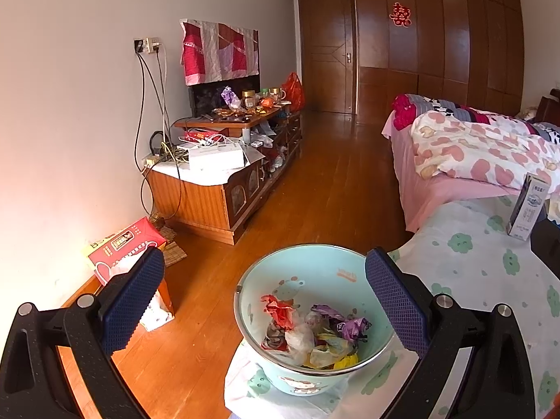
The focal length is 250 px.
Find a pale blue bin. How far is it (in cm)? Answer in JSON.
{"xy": [308, 274], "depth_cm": 40.4}
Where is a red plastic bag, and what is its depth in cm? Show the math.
Pixel: (292, 87)
Endpoints: (288, 76), (299, 110)
Apparent span = sqrt((299 - 288)^2 + (110 - 76)^2) = 36 px
Physical span: about 30.5 cm
Distance = focal length * physical span / apparent span = 250 * 30.5 / 36 = 211.8 cm
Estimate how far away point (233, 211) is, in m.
1.20
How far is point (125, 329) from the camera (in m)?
0.07
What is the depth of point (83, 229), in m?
0.88
